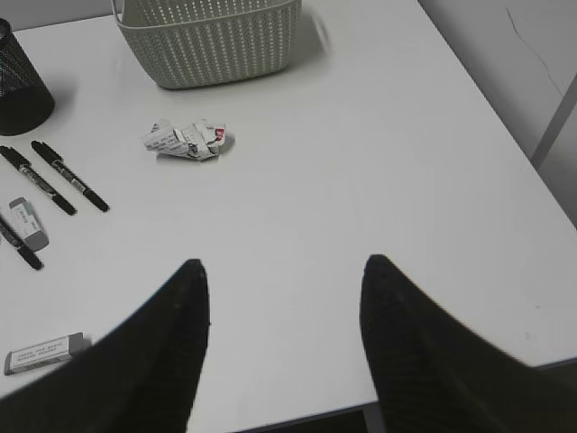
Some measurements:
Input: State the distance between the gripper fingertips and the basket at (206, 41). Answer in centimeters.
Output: 39.2
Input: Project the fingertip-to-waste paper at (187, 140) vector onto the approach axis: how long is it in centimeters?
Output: 32.3
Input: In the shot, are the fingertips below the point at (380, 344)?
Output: no
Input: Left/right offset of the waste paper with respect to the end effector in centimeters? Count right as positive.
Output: -9.1
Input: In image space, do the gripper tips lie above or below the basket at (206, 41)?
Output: below
